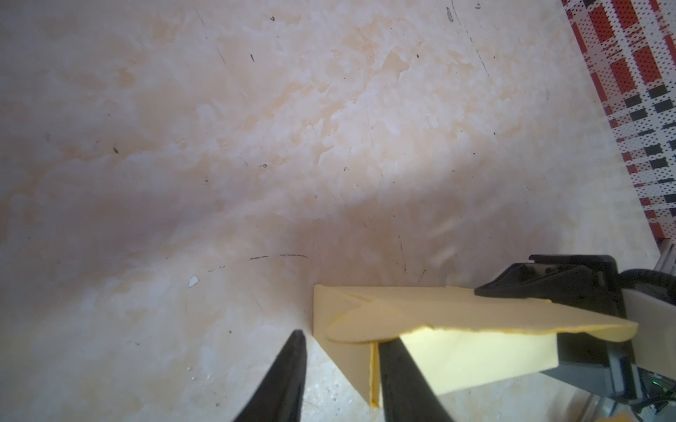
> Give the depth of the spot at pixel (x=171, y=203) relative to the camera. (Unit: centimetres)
17.7 cm
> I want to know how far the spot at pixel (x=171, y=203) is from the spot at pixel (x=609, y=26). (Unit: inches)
33.2 in
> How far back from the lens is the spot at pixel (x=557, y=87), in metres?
0.439 m
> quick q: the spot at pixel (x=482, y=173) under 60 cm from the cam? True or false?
True
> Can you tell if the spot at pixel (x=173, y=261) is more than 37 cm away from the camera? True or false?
False
